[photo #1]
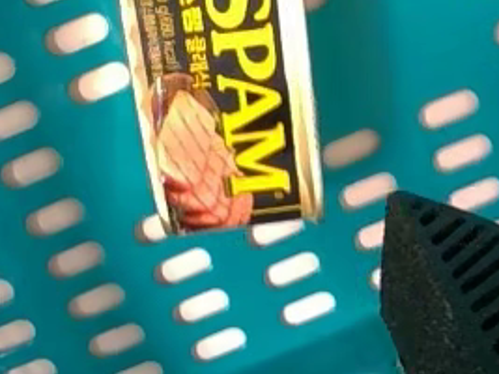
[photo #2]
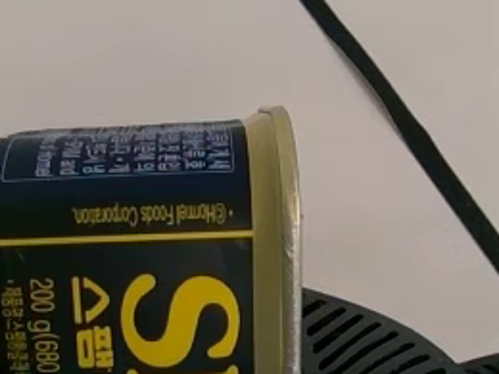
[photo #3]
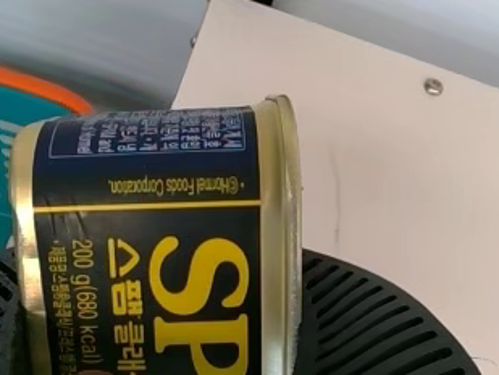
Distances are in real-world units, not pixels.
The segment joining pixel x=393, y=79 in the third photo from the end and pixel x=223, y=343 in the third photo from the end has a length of 4.7 in.
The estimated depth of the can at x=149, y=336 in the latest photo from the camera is 4.2 in.
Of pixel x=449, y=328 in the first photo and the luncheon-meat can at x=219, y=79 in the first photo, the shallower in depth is pixel x=449, y=328 in the first photo.
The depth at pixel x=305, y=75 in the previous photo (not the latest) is 20.5 in.
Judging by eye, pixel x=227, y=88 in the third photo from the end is 8.1 in from the camera.
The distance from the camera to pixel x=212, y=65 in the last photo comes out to 16.9 in.
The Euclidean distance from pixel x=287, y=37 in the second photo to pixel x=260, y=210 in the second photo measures 17.5 in.
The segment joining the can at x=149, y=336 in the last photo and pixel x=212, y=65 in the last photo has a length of 13.4 in.
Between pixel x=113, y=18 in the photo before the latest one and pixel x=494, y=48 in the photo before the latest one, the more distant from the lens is pixel x=494, y=48 in the photo before the latest one.
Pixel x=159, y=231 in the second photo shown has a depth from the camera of 4.1 in.
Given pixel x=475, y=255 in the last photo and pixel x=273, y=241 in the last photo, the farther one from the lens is pixel x=475, y=255 in the last photo.
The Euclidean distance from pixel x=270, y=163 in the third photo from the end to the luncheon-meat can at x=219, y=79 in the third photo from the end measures 1.1 in.
